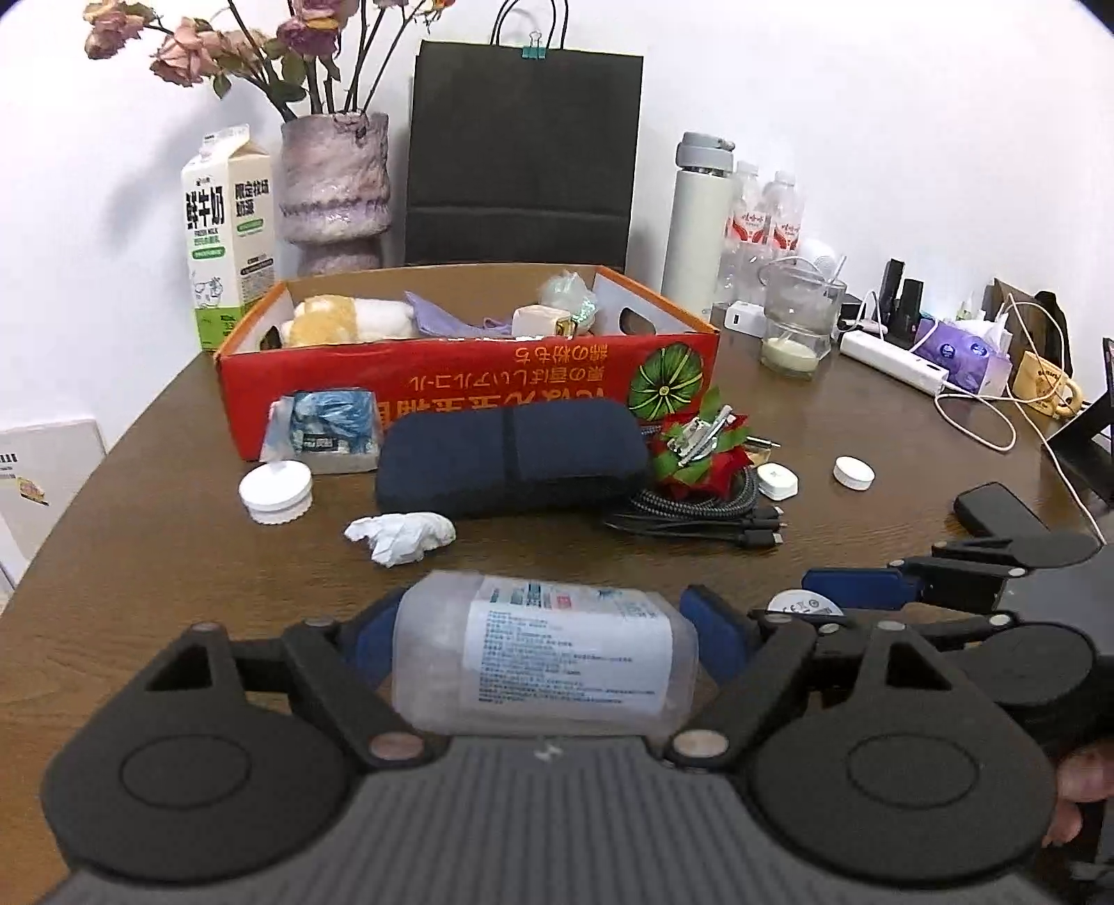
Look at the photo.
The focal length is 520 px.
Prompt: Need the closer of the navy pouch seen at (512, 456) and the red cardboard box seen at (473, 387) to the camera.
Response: It looks like the navy pouch is nearer.

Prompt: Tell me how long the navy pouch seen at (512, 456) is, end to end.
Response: Roughly 14.0cm at its longest.

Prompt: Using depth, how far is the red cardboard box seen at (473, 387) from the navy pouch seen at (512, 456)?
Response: About 7.4cm, straight-line.

